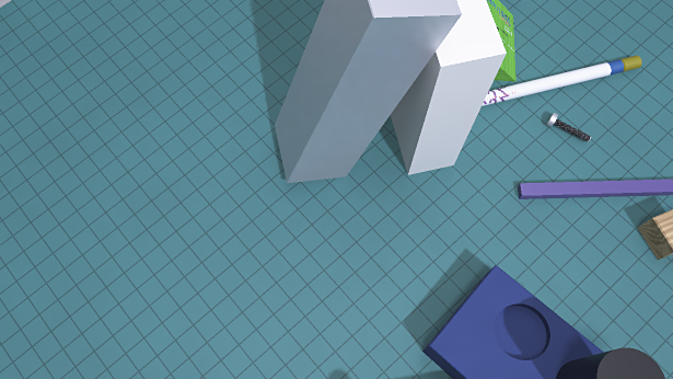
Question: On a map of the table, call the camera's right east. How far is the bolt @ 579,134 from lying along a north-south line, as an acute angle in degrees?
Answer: approx. 58 deg

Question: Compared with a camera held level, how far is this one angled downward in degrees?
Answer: approx. 70 deg

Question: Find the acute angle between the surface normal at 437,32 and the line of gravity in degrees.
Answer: approx. 90 deg

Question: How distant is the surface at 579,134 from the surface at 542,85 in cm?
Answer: approx. 4 centimeters

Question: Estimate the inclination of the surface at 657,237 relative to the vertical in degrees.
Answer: approx. 1 deg

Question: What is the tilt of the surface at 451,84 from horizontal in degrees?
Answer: approx. 90 deg

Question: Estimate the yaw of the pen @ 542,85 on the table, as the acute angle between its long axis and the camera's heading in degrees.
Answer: approx. 74 deg

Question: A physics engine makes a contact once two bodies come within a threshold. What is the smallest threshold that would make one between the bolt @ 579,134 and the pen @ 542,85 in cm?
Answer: approx. 2 centimeters

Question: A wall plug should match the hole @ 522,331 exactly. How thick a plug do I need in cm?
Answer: approx. 3 centimeters

